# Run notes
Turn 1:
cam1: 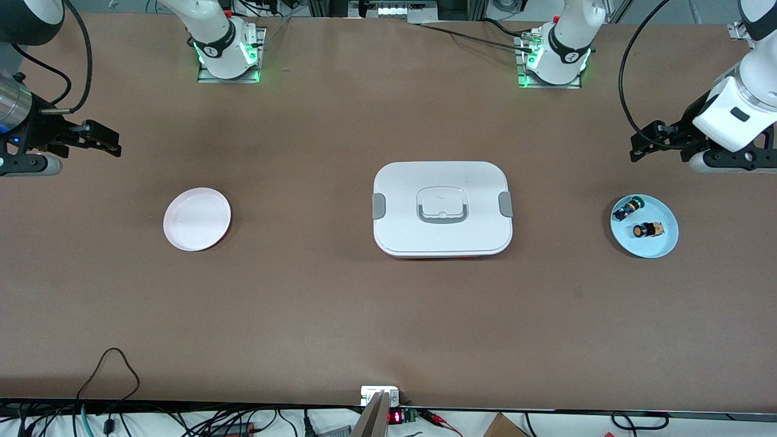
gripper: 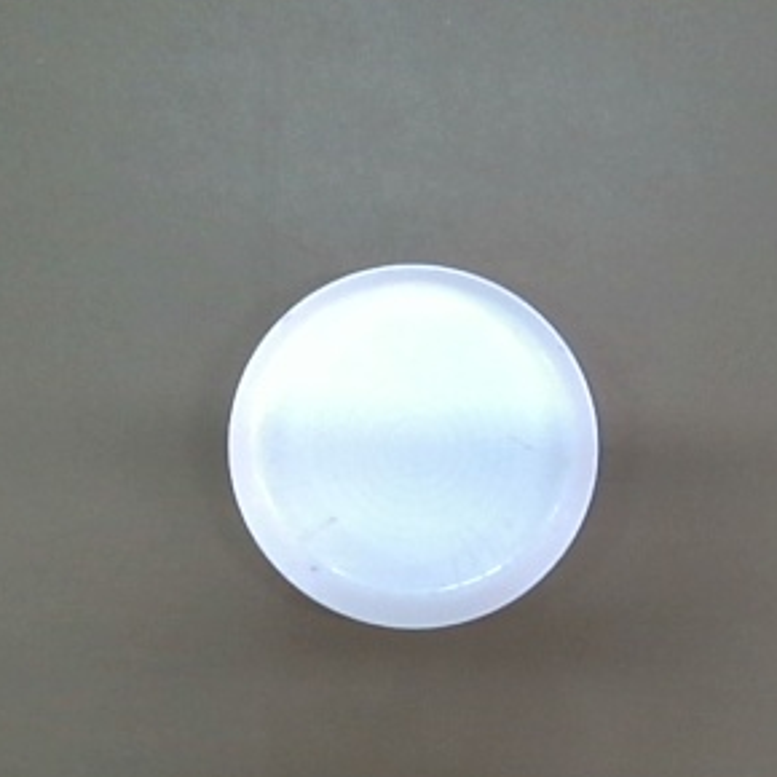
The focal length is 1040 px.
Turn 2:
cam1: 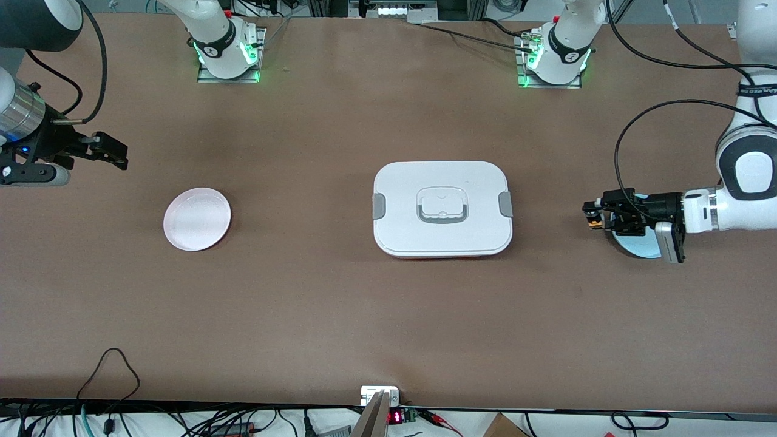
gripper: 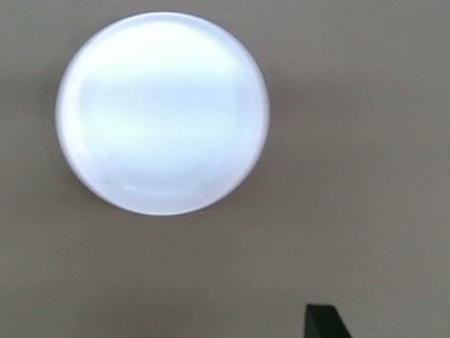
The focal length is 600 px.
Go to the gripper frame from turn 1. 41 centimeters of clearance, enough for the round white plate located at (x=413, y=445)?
Yep.
